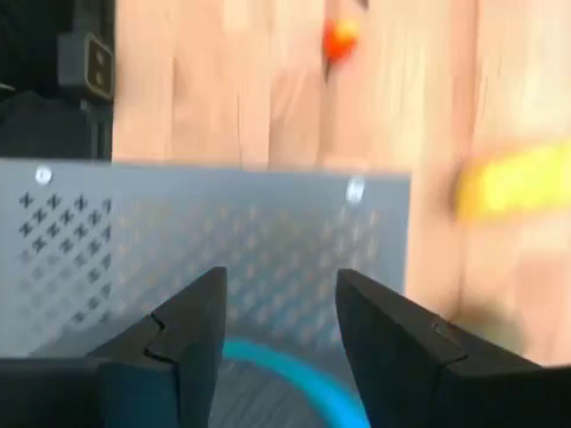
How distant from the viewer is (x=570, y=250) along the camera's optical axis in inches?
14.58

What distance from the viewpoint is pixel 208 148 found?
1.181 ft

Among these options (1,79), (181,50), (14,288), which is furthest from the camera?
(1,79)

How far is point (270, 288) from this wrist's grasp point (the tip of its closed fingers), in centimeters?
10.0

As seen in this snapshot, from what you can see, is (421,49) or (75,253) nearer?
(75,253)

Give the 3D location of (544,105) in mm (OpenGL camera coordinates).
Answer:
(232, 98, -366)

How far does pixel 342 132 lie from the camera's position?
1.190ft

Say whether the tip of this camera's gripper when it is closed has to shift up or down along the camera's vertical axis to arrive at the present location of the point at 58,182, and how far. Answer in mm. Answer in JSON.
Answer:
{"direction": "up", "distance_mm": 37}

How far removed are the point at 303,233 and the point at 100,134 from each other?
0.838 feet

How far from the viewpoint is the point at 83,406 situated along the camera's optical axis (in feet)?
0.108

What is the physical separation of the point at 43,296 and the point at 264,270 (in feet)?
0.410

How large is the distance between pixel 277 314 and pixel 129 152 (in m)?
0.239

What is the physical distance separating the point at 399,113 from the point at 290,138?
4.00 inches

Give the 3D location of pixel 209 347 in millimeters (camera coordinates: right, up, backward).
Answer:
(-16, -29, -81)

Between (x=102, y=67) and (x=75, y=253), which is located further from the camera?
(x=102, y=67)

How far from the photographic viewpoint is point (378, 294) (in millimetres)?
88

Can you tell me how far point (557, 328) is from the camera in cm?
37.2

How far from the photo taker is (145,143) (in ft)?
1.176

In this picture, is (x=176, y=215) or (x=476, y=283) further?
(x=476, y=283)

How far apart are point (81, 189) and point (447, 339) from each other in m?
0.199

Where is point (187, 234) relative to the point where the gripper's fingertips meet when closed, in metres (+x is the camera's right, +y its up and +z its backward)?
(-0.055, 0.008, -0.097)

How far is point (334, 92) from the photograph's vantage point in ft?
1.185

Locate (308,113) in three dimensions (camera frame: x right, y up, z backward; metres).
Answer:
(0.021, 0.093, -0.361)

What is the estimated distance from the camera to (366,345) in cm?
8.6

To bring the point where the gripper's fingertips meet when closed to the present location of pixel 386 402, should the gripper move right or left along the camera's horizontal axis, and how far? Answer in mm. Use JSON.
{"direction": "right", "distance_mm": 19}

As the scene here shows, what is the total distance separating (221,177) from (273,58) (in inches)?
7.82

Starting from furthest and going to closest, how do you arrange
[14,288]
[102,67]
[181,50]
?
[181,50] > [102,67] > [14,288]
